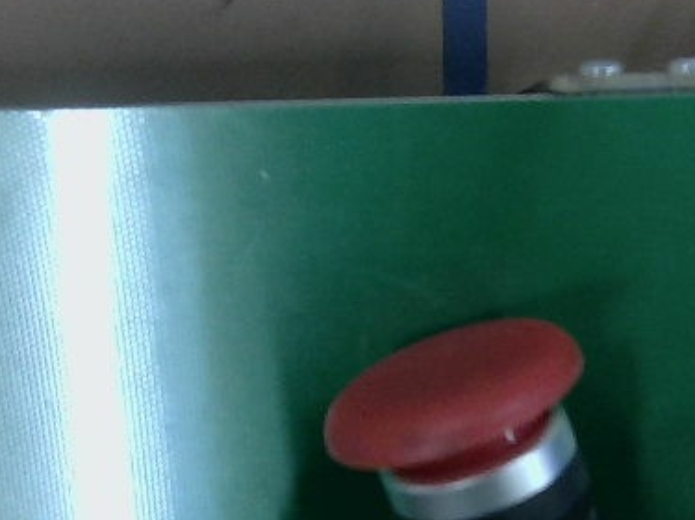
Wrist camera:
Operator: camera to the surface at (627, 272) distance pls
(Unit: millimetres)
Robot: 138
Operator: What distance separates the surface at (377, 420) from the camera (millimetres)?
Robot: 128
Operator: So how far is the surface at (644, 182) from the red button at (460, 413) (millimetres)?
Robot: 48
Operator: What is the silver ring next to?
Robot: The silver ring is right under the red mushroom-shaped cap.
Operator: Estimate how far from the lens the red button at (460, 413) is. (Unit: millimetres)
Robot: 123
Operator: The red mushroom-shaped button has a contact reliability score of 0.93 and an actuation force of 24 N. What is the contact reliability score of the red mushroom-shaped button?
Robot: 0.93
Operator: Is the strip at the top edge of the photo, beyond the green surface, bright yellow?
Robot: No, that strip is dark blue.
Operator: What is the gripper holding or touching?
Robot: No gripper fingers are visible, so nothing can be seen being held or touched by them.
